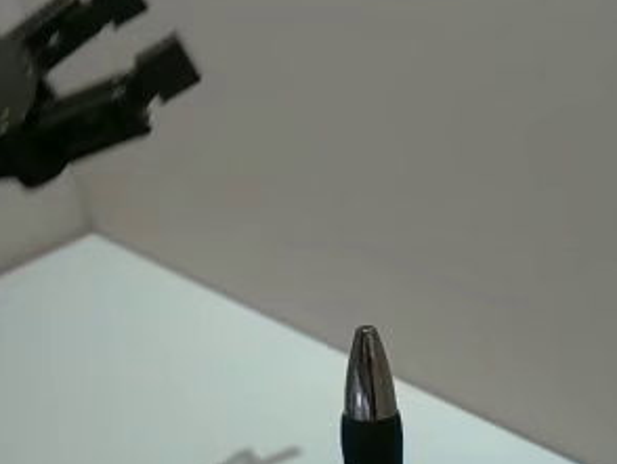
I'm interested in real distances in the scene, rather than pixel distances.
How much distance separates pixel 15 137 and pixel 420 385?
15.08 inches

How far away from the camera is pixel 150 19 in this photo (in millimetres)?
669

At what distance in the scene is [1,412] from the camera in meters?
0.695

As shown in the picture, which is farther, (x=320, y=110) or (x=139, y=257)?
(x=139, y=257)

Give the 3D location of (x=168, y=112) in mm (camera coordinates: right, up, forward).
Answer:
(-116, 99, 707)

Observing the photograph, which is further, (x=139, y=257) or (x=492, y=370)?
(x=139, y=257)

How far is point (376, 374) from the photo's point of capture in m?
0.151

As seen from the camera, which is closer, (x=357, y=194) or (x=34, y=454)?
(x=357, y=194)

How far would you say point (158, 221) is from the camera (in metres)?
0.810

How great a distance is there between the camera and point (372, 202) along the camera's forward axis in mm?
562

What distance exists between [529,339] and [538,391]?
0.040m

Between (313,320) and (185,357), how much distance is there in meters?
0.118

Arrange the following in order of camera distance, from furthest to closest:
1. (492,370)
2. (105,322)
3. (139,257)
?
1. (139,257)
2. (105,322)
3. (492,370)

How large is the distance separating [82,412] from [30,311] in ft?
0.613

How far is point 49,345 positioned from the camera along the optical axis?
769 millimetres

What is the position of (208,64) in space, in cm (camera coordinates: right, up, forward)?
(-7.4, 12.5, 63.2)

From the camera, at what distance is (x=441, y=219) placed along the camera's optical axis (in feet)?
1.707

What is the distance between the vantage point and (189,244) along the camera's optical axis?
0.785 meters

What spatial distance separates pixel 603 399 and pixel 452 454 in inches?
4.58

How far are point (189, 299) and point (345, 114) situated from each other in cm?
30.7

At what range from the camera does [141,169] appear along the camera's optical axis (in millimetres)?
787

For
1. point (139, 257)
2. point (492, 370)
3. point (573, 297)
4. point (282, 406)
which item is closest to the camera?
point (573, 297)

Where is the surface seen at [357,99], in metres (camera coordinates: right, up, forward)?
(0.032, 0.084, 0.530)
